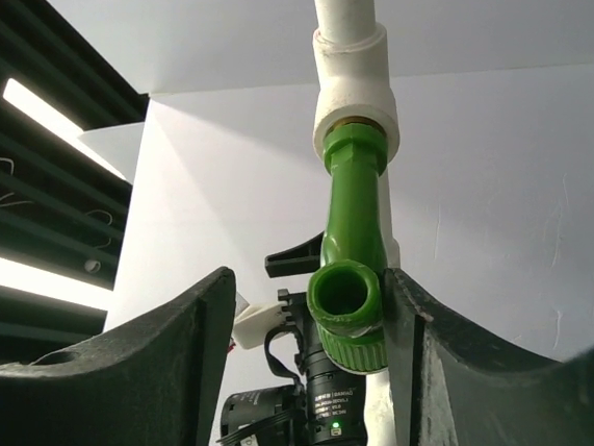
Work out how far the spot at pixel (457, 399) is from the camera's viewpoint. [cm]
6.3cm.

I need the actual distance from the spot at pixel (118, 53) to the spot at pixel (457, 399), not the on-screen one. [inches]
38.6in.

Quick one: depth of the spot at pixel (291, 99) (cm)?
92.2cm.

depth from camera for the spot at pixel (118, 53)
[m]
0.899m.

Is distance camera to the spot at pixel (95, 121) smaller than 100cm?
Nope.

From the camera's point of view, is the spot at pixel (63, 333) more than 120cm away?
Yep.

